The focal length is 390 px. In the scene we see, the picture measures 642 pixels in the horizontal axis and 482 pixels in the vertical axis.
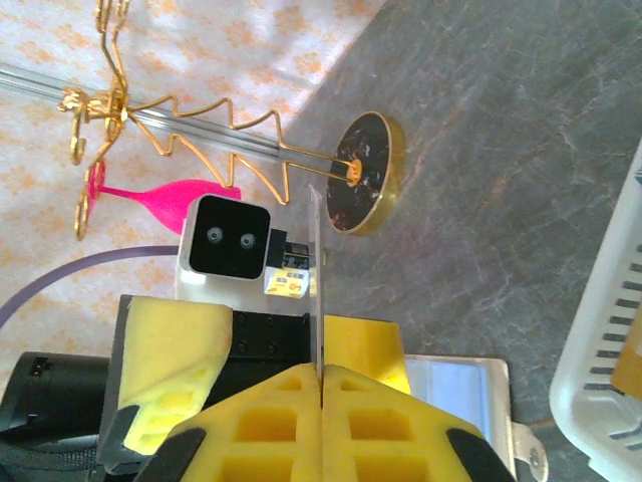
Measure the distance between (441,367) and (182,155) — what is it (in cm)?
72.6

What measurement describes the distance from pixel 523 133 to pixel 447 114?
9.7cm

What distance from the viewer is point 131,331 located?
0.387ft

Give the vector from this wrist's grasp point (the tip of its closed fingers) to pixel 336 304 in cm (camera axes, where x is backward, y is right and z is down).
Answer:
(-43.0, 1.5, 5.4)

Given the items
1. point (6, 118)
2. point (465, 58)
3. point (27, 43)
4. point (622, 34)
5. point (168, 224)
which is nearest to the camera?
point (622, 34)

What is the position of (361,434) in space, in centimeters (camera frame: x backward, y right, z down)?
(-7.1, 0.7, 3.6)

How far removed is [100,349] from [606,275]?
76.4cm

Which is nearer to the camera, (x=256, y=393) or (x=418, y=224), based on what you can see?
(x=256, y=393)

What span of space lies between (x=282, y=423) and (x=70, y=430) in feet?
0.631

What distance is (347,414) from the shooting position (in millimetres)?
69

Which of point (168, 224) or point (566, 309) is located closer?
point (566, 309)

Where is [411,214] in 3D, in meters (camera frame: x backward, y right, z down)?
(-0.411, 0.091, -0.024)

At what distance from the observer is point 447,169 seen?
37.1 centimetres

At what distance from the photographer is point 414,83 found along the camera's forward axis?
0.444 m

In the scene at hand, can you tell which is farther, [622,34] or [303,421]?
[622,34]

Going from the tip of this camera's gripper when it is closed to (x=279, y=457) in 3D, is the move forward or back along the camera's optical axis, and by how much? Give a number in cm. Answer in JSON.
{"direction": "back", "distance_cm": 3.5}

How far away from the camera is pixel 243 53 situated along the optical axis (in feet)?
2.206

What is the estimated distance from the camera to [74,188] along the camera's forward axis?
0.743 m

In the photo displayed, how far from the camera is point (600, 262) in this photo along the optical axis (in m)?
0.196

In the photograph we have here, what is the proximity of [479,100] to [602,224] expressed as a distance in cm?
16.1

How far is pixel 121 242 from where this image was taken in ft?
2.487

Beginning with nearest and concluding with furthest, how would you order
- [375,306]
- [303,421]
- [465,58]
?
[303,421]
[465,58]
[375,306]

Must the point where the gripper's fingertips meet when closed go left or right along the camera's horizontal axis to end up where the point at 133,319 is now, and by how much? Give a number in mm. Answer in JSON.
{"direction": "left", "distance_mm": 59}

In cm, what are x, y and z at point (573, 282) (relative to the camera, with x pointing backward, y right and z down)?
(-24.9, 15.9, 2.9)

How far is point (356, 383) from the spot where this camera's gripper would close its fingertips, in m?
0.015

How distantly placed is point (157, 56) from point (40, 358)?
2.050ft

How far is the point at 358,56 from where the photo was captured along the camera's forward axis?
58.9 cm
